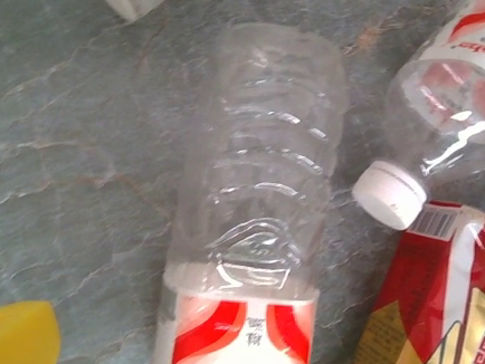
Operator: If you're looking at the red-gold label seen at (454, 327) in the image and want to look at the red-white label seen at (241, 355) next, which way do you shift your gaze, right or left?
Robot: left
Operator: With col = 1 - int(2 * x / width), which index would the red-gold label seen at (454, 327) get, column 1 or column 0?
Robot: column 0
